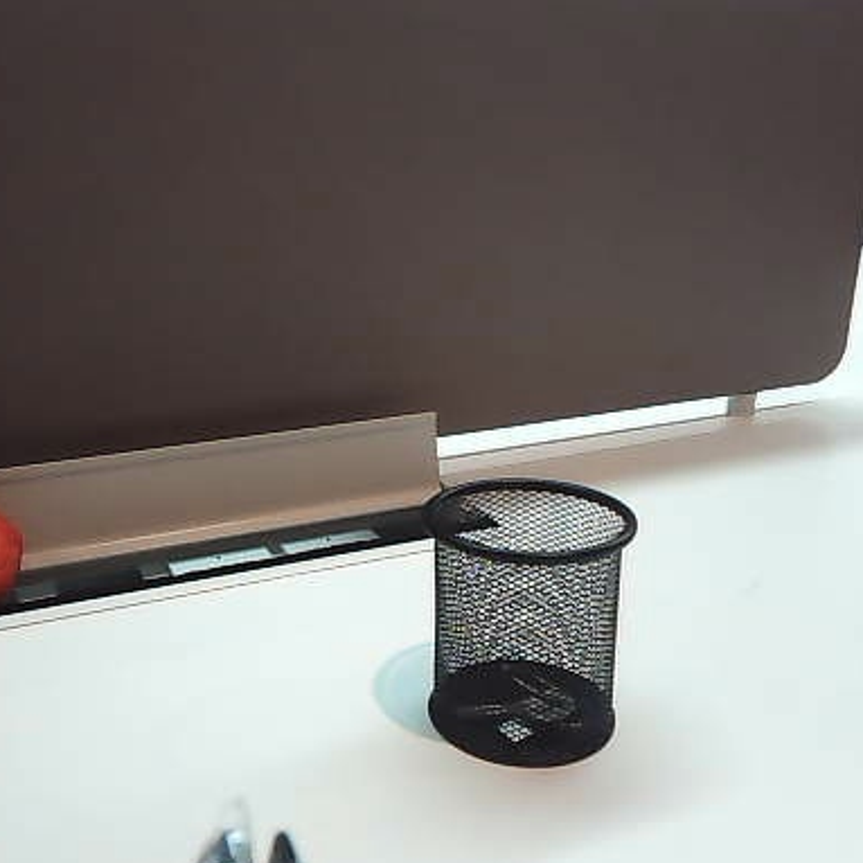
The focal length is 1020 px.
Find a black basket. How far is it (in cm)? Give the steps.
Position in the image: (553, 699)
Opposite edges: (530, 481), (530, 764)
Size in the image = 764 − 481 = 283 px
Actual size ≈ 12.8 cm
Distance = focal length × actual size / size in the image = 1020 × 12.8 / 283 = 46.1 cm
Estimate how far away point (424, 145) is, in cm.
69.7
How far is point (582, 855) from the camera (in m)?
0.381
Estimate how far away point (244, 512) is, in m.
0.700
